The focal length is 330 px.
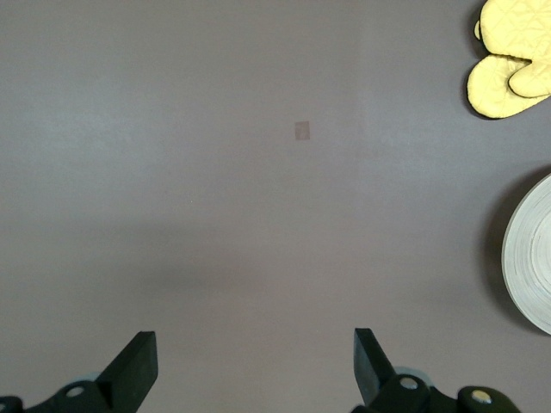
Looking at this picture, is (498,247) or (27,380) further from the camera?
(27,380)

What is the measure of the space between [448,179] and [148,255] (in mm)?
523

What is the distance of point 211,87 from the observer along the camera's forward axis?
1.805 ft

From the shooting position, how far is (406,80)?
0.536 meters

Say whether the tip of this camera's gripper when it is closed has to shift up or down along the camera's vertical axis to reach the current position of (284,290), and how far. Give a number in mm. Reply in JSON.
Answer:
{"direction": "down", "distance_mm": 76}

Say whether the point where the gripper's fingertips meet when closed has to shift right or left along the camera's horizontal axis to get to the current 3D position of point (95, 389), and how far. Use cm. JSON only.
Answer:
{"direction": "left", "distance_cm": 4.8}

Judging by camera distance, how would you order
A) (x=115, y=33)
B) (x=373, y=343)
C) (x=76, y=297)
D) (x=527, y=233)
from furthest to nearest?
(x=76, y=297) > (x=115, y=33) > (x=527, y=233) > (x=373, y=343)

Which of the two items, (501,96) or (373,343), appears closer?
(373,343)

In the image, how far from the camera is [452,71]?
531 millimetres

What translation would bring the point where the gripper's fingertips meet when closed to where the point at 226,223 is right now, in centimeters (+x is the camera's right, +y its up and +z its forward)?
(-7.7, 4.0, 40.5)

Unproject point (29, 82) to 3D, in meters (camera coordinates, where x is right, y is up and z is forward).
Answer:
(-0.422, 0.218, 0.562)

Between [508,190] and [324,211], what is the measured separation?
11.97 inches

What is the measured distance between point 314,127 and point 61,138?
43.3cm

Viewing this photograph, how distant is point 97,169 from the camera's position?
0.571 m

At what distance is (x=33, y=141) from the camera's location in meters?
0.571

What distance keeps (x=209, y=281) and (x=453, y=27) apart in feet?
1.892

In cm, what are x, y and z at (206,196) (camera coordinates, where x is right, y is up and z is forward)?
(-12.2, 2.3, 56.7)

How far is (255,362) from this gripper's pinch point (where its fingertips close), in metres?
0.475

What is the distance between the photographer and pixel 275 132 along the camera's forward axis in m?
0.552

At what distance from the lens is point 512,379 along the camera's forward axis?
0.572m

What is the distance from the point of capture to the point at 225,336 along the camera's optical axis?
58.8 centimetres

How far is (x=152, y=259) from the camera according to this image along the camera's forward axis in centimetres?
58.1

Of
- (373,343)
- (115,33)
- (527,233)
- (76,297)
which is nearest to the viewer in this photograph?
(373,343)

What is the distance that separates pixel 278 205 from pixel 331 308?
0.656 feet

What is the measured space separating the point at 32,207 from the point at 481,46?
80.1 centimetres

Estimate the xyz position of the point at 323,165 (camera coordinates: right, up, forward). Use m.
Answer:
(0.075, 0.074, 0.553)
